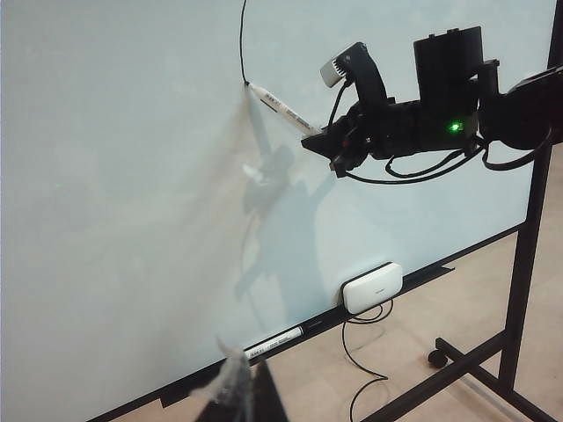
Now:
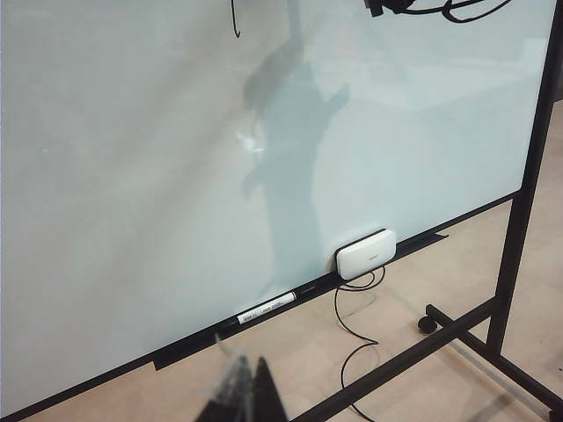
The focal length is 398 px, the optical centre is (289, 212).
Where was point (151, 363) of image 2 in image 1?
[159, 400]
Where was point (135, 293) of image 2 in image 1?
[145, 328]
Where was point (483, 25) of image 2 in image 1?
hidden
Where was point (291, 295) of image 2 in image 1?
[298, 330]
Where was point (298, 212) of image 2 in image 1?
[304, 246]
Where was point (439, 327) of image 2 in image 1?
[450, 361]
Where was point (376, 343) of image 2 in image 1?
[386, 378]
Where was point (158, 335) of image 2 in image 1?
[166, 371]
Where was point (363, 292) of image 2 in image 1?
[371, 325]
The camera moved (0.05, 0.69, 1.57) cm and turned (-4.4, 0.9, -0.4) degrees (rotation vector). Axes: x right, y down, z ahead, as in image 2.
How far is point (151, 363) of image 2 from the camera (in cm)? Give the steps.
Same point in image 1: (159, 400)
Lens distortion: small
Corrected for the turn = (159, 400) rotated by (4.4, -0.9, 0.4) degrees = (155, 364)
Parallax in x = 155 − 151 = 4 px, too small to triangulate
Depth ≈ 62.7 cm
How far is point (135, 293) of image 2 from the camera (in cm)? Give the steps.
Same point in image 1: (145, 328)
Lens distortion: small
Corrected for the turn = (145, 328) rotated by (4.4, -0.9, 0.4) degrees = (140, 295)
Parallax in x = 140 − 135 = 5 px, too small to triangulate
Depth ≈ 56.2 cm
